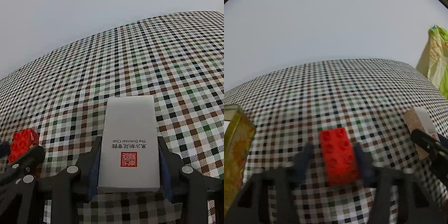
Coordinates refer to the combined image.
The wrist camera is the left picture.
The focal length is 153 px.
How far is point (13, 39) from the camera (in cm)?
27.9
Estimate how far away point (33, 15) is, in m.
0.261
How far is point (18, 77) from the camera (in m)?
0.315
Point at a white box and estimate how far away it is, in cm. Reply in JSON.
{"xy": [130, 143], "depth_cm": 11.0}
